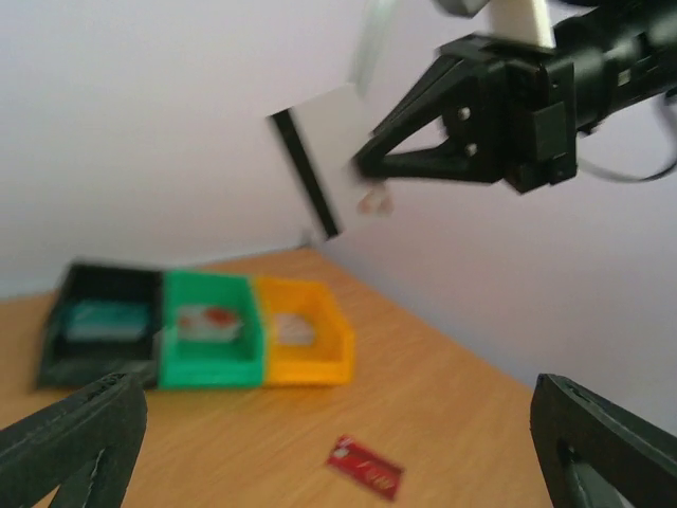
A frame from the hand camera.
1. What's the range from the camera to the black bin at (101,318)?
About 54.5 cm
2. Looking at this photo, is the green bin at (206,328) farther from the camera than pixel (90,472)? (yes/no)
Yes
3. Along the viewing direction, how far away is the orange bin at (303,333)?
About 64.3 cm
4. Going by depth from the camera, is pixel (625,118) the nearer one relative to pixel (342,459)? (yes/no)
No
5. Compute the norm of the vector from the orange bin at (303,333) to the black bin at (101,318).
About 28.1 cm
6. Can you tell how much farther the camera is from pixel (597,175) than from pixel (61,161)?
About 10.5 cm
